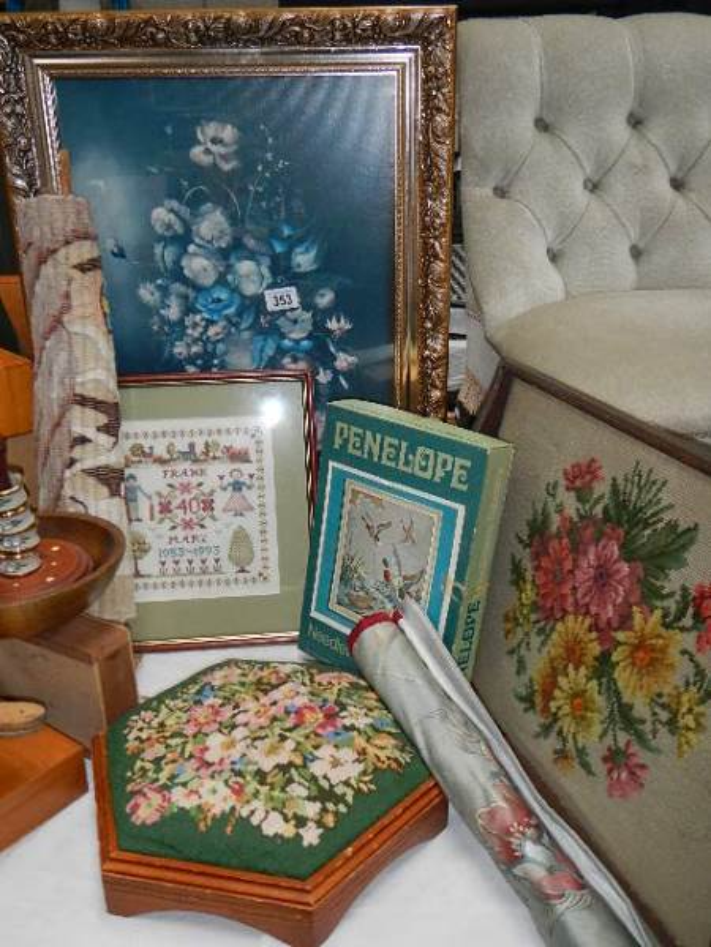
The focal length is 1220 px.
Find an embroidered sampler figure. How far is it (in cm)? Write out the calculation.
Pixel: (198, 509)
Edge pixels: (190, 419), (214, 597)
Size in the image = sqrt((214 - 190)^2 + (597 - 419)^2) = 180 px
True size: about 21.9 cm
Depth = focal length * true size / size in the image = 1220 * 21.9 / 180 = 148.4 cm
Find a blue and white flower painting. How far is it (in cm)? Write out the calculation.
Pixel: (244, 223)
Edge pixels: (57, 81), (392, 352)
Size in the image = sqrt((392 - 57)^2 + (352 - 81)^2) = 431 px
True size: about 52.6 cm
Depth = focal length * true size / size in the image = 1220 * 52.6 / 431 = 148.9 cm
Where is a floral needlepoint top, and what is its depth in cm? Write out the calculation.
Pixel: (258, 766)
Edge pixels: (112, 782), (413, 750)
Size in the image = sqrt((413 - 112)^2 + (782 - 750)^2) = 303 px
True size: about 29.2 cm
Depth = focal length * true size / size in the image = 1220 * 29.2 / 303 = 117.6 cm
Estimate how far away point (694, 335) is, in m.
1.437
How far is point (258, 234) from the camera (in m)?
1.497
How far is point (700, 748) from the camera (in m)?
1.072
